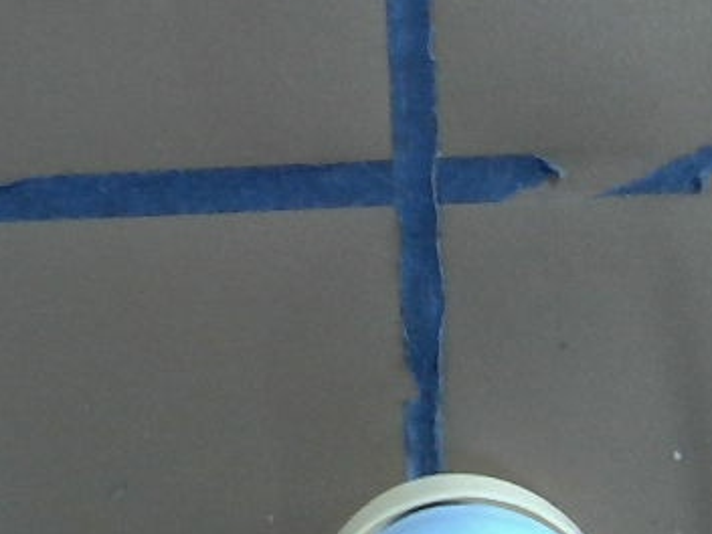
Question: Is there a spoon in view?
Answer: No, there is no spoon in view.

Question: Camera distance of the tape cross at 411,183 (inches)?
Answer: I'd estimate 7.9 in.

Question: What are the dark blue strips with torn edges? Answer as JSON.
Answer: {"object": "tape"}

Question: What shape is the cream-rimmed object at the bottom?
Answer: It looks round, though only its top part is in view.

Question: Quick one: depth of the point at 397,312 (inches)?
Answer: Its depth is about 8.0 in.

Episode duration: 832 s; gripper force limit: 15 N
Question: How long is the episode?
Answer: 832 s

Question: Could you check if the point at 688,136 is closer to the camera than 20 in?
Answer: Yes

